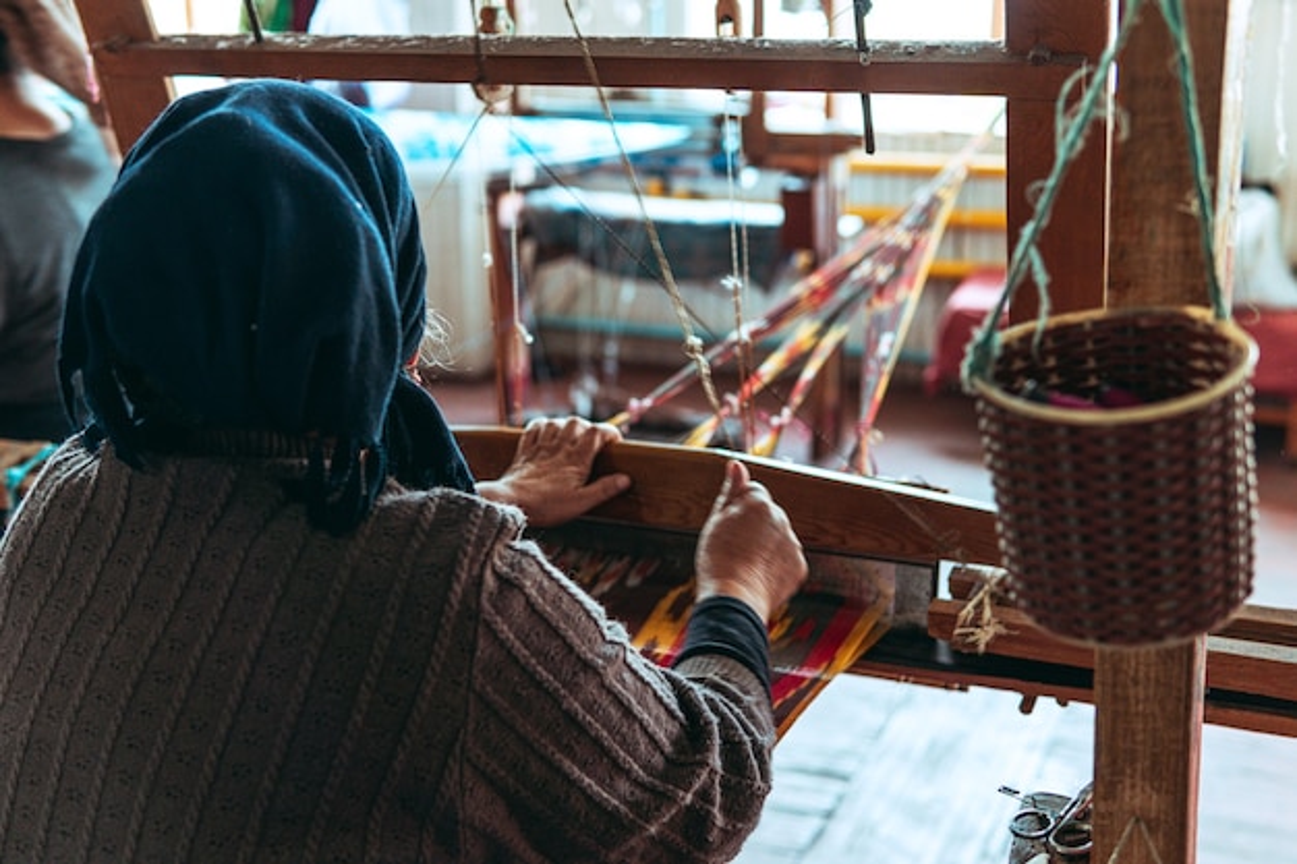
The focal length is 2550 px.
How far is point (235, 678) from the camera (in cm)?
205.3
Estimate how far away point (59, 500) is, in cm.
215.9
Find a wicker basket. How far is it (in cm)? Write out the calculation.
Position in the image: (1126, 471)
Endpoints: (1113, 313), (1134, 645)
Apparent size = √((1134 − 1113)² + (645 − 313)²) = 333 px
True size ≈ 23.6 cm
Distance = focal length × true size ÷ apparent size = 2550 × 23.6 ÷ 333 = 180.7 cm
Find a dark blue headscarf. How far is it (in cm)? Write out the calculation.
Position in the image: (260, 293)
Endpoints: (168, 110), (367, 508)
Apparent size = √((367 − 168)² + (508 − 110)²) = 445 px
True size ≈ 35.0 cm
Distance = focal length × true size ÷ apparent size = 2550 × 35.0 ÷ 445 = 200.6 cm
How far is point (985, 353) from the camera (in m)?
1.83
